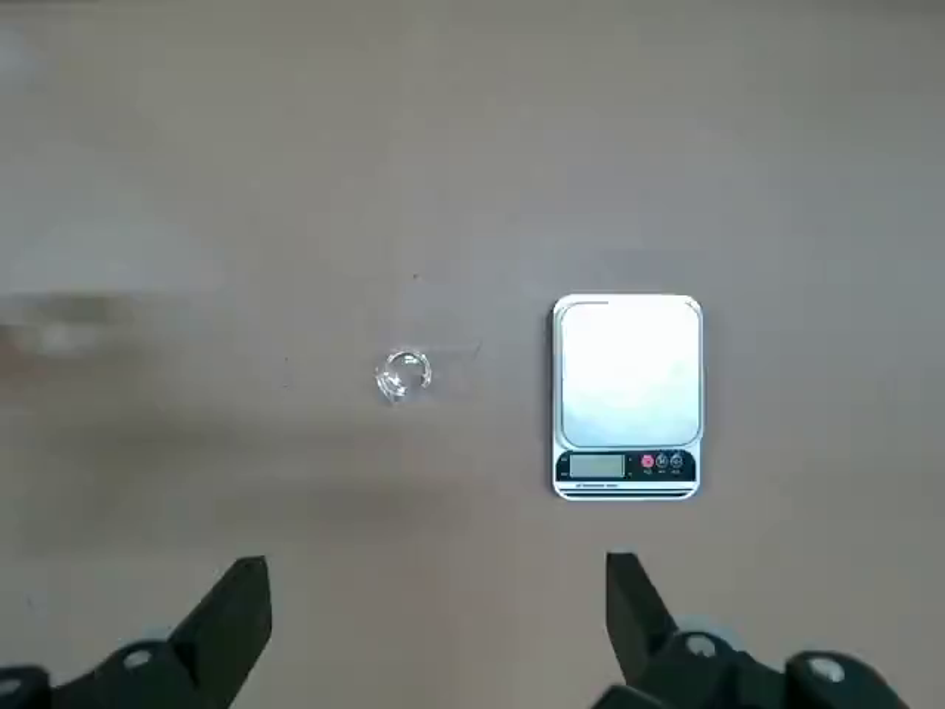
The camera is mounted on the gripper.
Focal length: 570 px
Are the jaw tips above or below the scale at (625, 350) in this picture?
below

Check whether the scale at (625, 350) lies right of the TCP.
yes

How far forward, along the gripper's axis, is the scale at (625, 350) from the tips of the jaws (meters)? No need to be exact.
0.40

